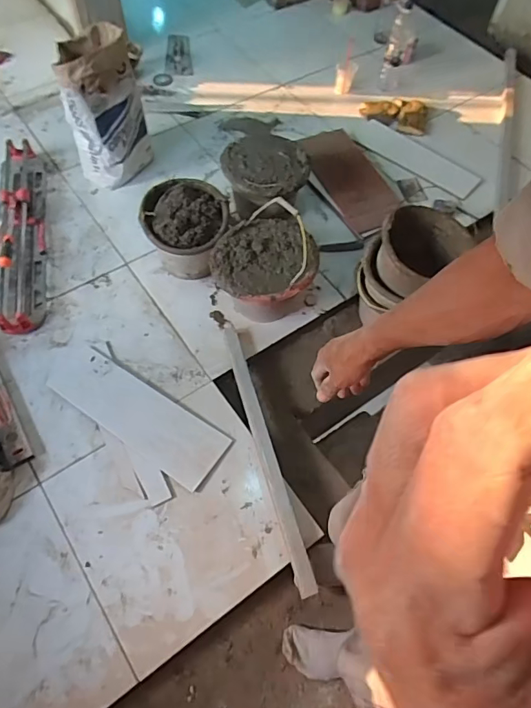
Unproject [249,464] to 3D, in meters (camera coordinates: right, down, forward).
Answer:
(-0.043, 0.289, 1.233)

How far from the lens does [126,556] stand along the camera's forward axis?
1109 millimetres

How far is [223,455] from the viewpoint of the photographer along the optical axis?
48.79 inches

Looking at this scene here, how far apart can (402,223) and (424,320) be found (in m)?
0.85

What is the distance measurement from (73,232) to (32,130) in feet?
2.04

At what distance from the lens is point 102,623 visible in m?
1.03

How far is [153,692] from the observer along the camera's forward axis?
39.91 inches

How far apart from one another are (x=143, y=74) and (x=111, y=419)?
67.49 inches

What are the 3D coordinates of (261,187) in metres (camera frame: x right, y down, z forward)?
(-0.011, -0.513, 1.446)

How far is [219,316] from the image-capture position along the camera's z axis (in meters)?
1.46

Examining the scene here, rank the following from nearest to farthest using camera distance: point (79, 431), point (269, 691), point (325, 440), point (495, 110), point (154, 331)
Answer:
point (269, 691)
point (79, 431)
point (154, 331)
point (325, 440)
point (495, 110)

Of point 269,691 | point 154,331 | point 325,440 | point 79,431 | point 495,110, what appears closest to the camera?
point 269,691

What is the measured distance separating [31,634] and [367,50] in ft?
8.66

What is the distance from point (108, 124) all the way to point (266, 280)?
2.523ft

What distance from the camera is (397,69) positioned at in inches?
77.71

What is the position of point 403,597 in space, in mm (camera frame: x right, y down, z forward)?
(28, 49, 95)

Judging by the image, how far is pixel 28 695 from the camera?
97.2cm

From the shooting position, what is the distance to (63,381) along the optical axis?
1.32m

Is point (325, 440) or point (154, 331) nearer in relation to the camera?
point (154, 331)

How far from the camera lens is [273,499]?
3.882 ft

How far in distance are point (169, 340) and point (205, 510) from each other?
511mm

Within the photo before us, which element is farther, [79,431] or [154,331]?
[154,331]

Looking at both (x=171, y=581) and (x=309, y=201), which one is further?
(x=309, y=201)
